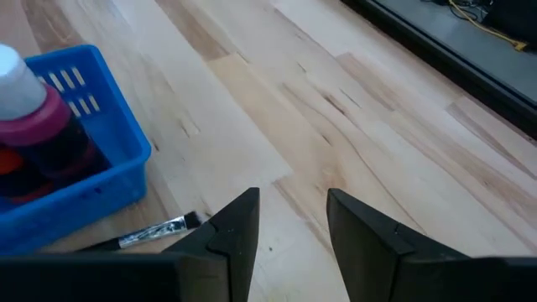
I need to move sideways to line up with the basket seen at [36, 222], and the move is 5.1 inches to the left.
